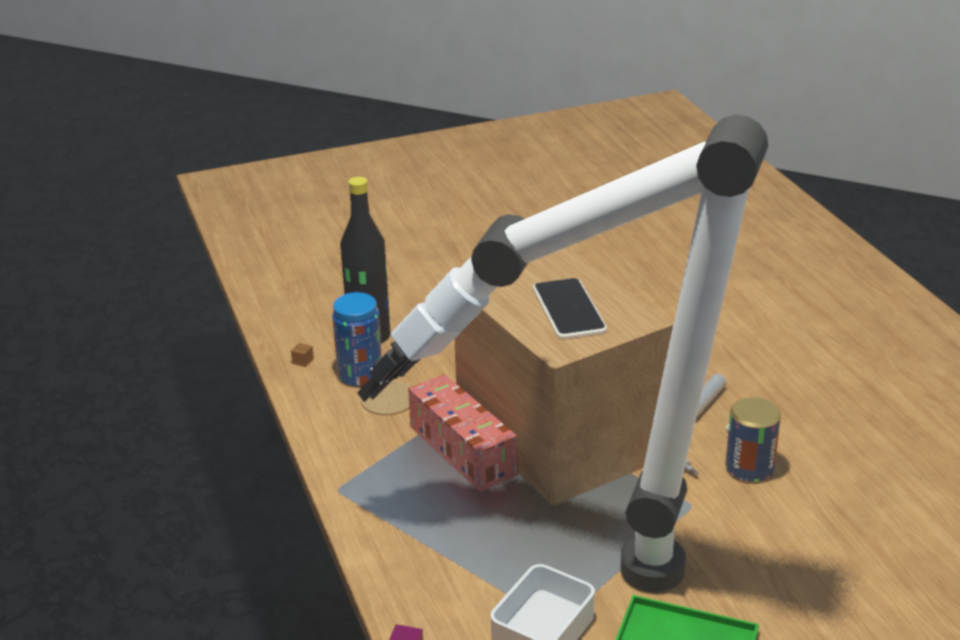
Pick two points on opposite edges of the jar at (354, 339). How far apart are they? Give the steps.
Physical span: about 7.6 cm
Endpoints: (334, 341), (380, 337)
Apparent span = sqrt((380 - 334)^2 + (341 - 337)^2) = 46 px
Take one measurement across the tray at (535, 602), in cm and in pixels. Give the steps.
Physical span: about 12.3 cm
Endpoints: (499, 602), (593, 602)
Apparent span = 593 - 499 = 94 px
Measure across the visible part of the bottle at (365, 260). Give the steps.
Physical span: about 7.4 cm
Endpoints: (341, 262), (385, 259)
Apparent span = sqrt((385 - 341)^2 + (262 - 259)^2) = 44 px
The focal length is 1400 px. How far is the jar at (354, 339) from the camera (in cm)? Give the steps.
Distance = focal length * physical span / apparent span = 1400 * 7.6 / 46 = 231.3 cm
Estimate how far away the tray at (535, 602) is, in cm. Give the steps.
Distance = focal length * physical span / apparent span = 1400 * 12.3 / 94 = 183.2 cm
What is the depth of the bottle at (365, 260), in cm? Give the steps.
Distance = focal length * physical span / apparent span = 1400 * 7.4 / 44 = 235.5 cm
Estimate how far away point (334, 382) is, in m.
2.33
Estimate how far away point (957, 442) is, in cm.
216.1
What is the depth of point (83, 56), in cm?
552.1
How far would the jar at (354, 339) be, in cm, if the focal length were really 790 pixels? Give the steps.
Distance = focal length * physical span / apparent span = 790 * 7.6 / 46 = 130.5 cm
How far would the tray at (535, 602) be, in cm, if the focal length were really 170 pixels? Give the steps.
Distance = focal length * physical span / apparent span = 170 * 12.3 / 94 = 22.2 cm
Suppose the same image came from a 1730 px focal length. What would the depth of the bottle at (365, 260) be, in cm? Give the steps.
Distance = focal length * physical span / apparent span = 1730 * 7.4 / 44 = 291.0 cm
